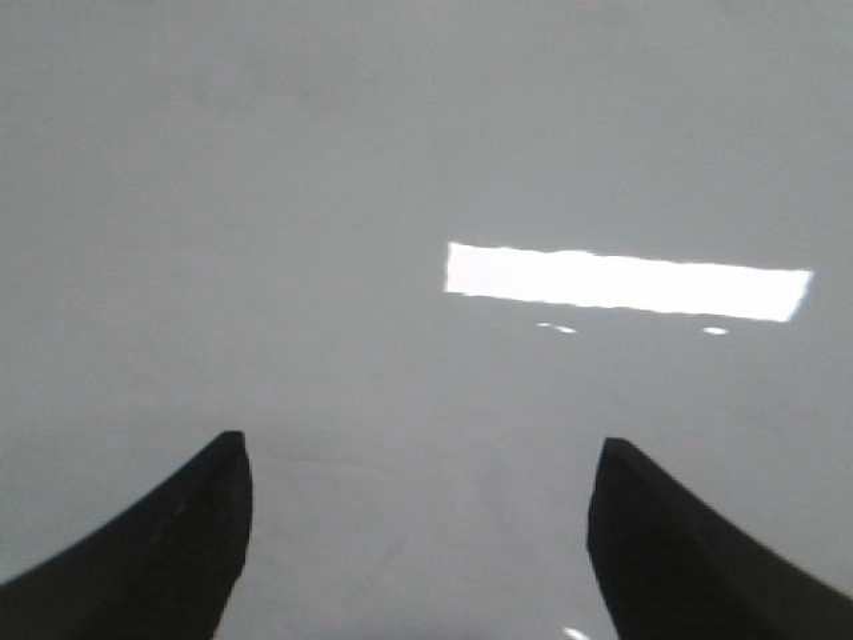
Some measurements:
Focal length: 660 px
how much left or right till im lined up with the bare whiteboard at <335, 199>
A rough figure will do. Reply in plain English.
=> The side-to-side move that centers the gripper on the bare whiteboard at <335, 199> is 3 centimeters to the left.
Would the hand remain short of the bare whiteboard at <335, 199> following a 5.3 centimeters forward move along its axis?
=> yes
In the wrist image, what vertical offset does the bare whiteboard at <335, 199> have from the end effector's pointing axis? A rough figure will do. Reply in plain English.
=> For the arm to point straight at the bare whiteboard at <335, 199>, its up/down shift in the gripper's own frame is 3 centimeters up.
